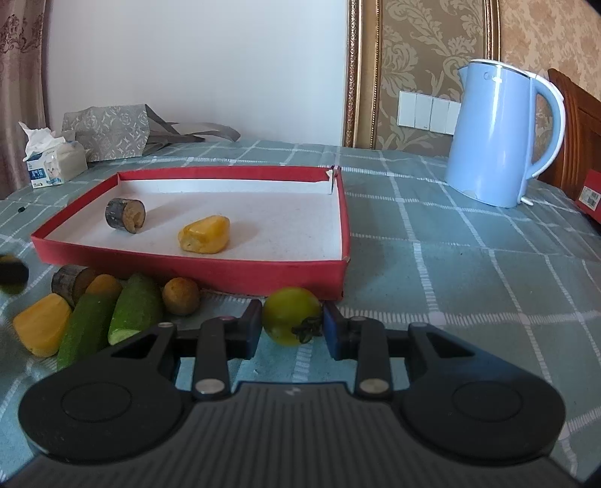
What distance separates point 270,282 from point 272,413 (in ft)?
0.453

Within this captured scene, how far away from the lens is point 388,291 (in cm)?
20.7

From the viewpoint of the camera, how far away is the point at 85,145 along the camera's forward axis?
50.4cm

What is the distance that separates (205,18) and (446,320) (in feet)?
2.977

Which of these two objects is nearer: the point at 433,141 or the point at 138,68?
the point at 433,141

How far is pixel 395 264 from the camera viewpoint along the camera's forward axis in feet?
0.770

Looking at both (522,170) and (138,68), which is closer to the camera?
(522,170)

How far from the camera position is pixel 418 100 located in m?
0.576

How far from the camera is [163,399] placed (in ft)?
0.159

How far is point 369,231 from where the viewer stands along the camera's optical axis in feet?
0.937

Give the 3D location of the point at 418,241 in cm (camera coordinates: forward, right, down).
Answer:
(26.9, 13.1, 0.3)

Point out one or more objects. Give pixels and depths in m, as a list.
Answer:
- red box [195,268]: 0.183 m
- checked green tabletop [451,270]: 0.226 m
- brown round fruit [180,295]: 0.171 m
- blue kettle [496,139]: 0.329 m

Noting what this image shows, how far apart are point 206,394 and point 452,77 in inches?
30.25

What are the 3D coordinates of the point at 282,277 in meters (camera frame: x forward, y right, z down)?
(0.184, -0.006, 0.026)

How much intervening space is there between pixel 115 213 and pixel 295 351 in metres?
0.225

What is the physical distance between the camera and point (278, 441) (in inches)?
1.62

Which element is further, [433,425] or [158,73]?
[158,73]

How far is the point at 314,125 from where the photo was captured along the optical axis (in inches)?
29.20
